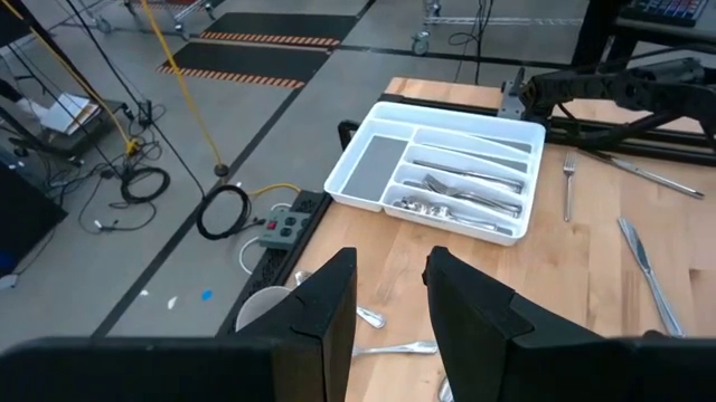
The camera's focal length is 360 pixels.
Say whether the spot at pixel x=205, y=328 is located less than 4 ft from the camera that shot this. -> no
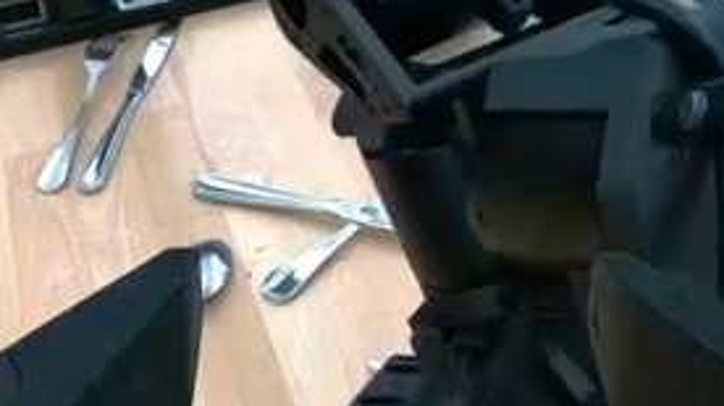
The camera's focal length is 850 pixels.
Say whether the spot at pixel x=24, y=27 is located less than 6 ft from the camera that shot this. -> yes
